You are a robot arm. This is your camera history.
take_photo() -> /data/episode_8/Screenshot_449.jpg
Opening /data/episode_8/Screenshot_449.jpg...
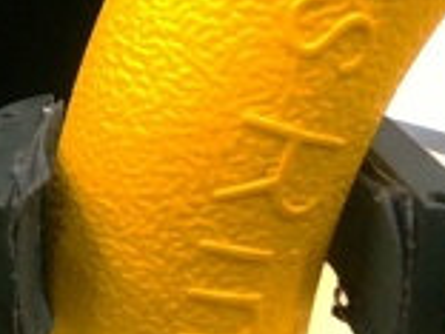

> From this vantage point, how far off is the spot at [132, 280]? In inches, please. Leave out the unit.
3.0
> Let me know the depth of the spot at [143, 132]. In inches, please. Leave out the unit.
2.8
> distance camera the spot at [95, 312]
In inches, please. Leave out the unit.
3.2
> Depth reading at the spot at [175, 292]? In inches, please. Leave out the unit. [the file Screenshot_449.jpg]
3.0
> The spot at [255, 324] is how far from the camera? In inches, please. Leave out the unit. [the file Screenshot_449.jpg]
3.2
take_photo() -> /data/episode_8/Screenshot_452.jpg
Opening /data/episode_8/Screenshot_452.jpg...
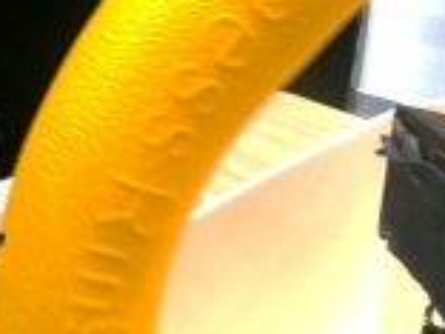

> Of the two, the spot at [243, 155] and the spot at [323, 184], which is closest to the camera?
spot at [323, 184]
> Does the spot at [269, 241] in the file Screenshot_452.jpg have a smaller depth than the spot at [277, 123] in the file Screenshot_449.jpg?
No
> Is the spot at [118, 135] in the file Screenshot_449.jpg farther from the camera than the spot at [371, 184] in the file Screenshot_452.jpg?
No
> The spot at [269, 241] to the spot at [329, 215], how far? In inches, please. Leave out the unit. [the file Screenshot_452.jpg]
1.7
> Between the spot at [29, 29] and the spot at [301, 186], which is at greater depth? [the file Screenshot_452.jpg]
spot at [29, 29]
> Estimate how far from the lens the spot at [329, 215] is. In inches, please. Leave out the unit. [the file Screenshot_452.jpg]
11.8
